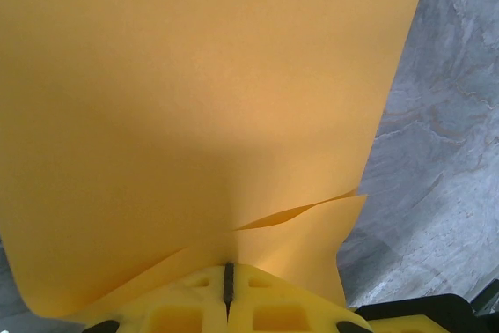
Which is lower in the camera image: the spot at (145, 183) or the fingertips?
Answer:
The fingertips are lower in the camera image.
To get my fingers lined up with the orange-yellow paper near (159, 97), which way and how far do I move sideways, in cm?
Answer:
It comes to 1.2 cm to the left.
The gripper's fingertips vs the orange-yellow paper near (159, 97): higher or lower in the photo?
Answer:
In the photo, the gripper's fingertips appear lower than the orange-yellow paper near (159, 97).
